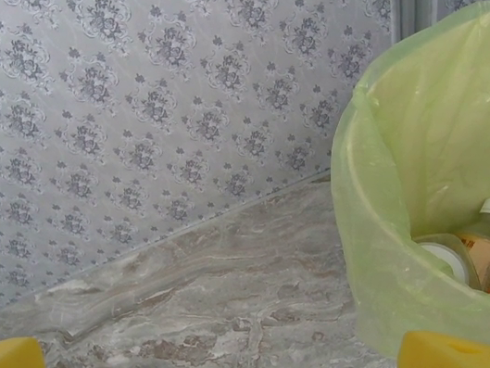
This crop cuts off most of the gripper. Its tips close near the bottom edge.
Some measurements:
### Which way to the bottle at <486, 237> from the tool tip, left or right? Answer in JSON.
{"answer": "right"}

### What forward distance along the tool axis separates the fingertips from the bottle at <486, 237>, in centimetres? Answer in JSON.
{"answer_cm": 22.4}

